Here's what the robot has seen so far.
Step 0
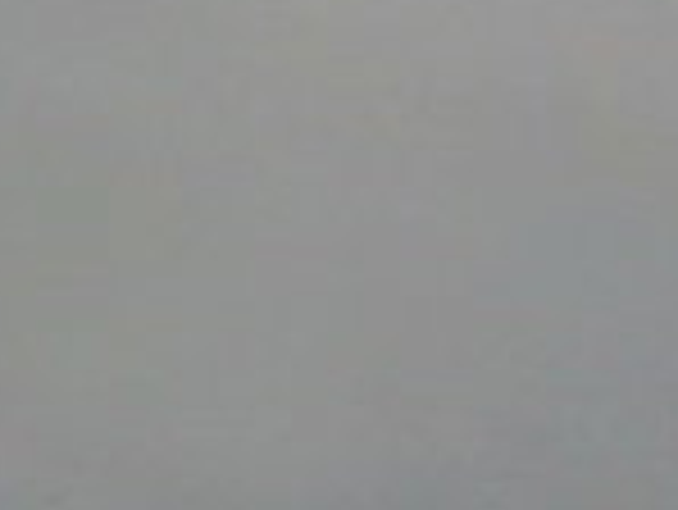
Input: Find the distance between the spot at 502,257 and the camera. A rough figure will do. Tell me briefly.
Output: Roughly 28 centimeters.
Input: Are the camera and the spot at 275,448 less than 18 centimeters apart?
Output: no
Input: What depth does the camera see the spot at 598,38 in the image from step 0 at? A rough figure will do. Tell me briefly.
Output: Roughly 40 centimeters.
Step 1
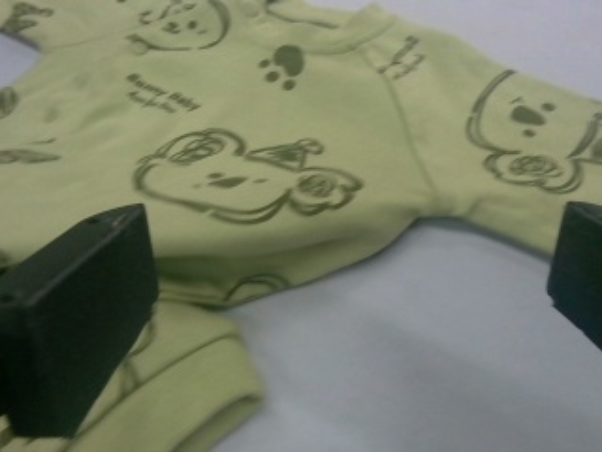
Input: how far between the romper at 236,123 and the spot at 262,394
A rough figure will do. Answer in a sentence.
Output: I get 13 centimeters.
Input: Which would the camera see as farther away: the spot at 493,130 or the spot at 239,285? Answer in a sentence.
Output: The spot at 493,130 is the more distant one.
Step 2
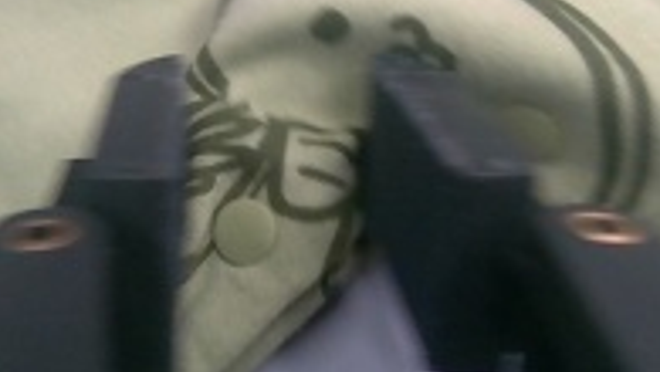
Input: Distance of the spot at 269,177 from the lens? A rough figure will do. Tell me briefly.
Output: Depth: 10 centimeters.
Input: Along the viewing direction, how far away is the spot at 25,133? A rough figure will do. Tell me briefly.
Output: Approximately 11 centimeters.
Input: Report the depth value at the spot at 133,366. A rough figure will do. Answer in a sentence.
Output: The spot at 133,366 sits about 8 centimeters away.
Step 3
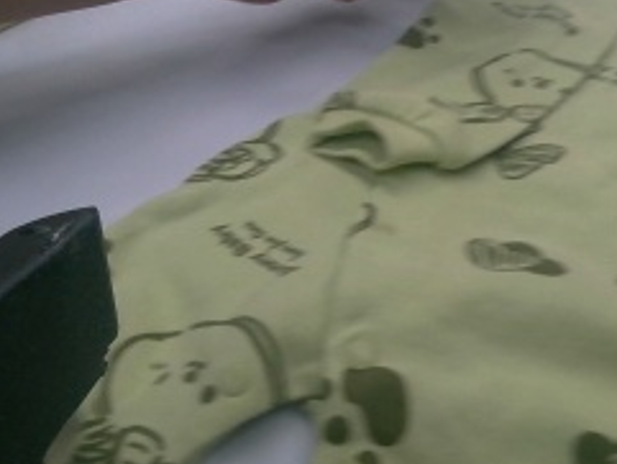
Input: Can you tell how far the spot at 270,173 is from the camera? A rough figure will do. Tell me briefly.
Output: Maybe 23 centimeters.
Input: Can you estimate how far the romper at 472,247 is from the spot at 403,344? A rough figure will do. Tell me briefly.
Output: Roughly 5 centimeters in a straight line.
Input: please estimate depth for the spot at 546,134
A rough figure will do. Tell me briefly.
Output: 24 centimeters from the camera.
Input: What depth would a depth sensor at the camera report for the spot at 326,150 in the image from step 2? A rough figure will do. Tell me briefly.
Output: Maybe 10 centimeters.
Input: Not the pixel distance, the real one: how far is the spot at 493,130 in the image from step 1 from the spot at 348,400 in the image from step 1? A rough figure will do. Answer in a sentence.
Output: It's about 14 centimeters.
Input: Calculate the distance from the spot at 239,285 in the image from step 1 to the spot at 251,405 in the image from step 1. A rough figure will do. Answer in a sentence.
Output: The distance is about 4 centimeters.
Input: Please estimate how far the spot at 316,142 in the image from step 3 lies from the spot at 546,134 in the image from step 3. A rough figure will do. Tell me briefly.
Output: 10 centimeters
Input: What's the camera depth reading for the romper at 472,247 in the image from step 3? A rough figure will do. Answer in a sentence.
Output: The romper at 472,247 in the image from step 3 sits about 20 centimeters away.
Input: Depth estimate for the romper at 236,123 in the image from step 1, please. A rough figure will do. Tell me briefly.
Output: Depth: 21 centimeters.
